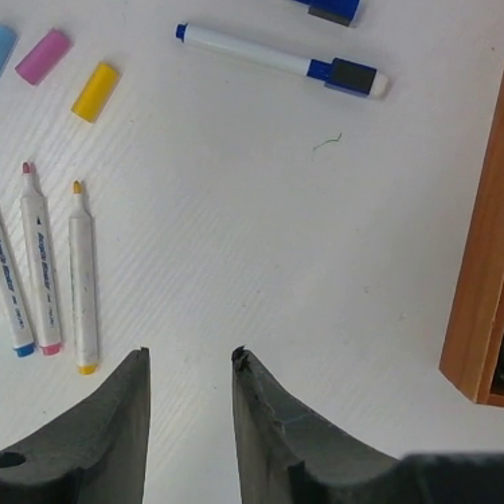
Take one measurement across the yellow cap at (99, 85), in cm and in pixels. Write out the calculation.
Physical size: about 3.0 cm
Endpoints: (82, 117), (111, 66)
Size in the image = sqrt((111 - 82)^2 + (117 - 66)^2) = 59 px
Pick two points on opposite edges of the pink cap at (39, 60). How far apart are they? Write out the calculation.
Physical size: about 3.0 cm
Endpoints: (25, 78), (63, 34)
Size in the image = sqrt((63 - 25)^2 + (78 - 34)^2) = 58 px
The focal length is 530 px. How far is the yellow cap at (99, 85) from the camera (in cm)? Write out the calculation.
Distance from the camera = focal length * physical size / size in the image = 530 * 3.0 / 59 = 26.9 cm
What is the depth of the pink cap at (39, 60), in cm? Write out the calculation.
Distance from the camera = focal length * physical size / size in the image = 530 * 3.0 / 58 = 27.4 cm
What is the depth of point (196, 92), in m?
0.281
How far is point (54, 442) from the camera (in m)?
0.082
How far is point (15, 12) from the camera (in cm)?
28.1
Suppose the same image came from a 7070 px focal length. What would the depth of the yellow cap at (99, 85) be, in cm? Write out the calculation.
Distance from the camera = focal length * physical size / size in the image = 7070 * 3.0 / 59 = 359.5 cm
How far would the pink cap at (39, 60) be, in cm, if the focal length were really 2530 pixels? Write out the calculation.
Distance from the camera = focal length * physical size / size in the image = 2530 * 3.0 / 58 = 130.9 cm
